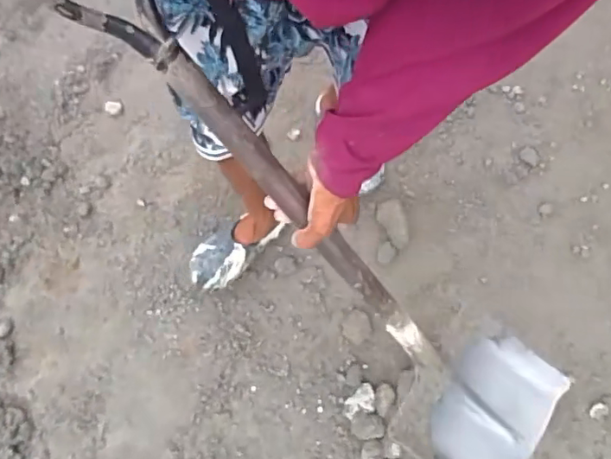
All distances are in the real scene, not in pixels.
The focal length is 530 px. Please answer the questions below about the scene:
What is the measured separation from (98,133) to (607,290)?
1288mm

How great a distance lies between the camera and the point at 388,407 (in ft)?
3.88

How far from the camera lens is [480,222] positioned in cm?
128.1

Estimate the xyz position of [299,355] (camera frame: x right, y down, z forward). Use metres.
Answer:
(-0.017, 0.281, 1.239)

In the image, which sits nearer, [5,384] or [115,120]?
[5,384]

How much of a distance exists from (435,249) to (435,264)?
3.6 centimetres

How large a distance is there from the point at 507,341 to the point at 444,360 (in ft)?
0.44

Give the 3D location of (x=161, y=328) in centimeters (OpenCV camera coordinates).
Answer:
(-33.7, 22.7, 124.8)

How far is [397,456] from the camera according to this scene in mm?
1160

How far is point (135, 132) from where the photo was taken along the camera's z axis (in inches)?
53.30

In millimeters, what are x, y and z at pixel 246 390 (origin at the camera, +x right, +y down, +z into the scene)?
(-134, 356, 1227)

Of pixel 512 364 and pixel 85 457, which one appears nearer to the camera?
pixel 512 364

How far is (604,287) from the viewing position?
126.6cm

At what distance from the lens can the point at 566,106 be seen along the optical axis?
132.1 cm

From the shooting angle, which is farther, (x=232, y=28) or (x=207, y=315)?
(x=207, y=315)

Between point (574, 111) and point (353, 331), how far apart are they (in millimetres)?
757

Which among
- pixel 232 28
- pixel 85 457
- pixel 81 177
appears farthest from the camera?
pixel 81 177

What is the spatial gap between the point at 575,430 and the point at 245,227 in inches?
32.91

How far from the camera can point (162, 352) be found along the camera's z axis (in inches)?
48.83

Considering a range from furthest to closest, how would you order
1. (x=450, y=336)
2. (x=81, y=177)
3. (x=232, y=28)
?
(x=81, y=177)
(x=450, y=336)
(x=232, y=28)

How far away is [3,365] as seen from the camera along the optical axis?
1.24 metres

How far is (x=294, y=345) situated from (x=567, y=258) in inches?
26.05

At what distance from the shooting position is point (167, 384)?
4.039ft
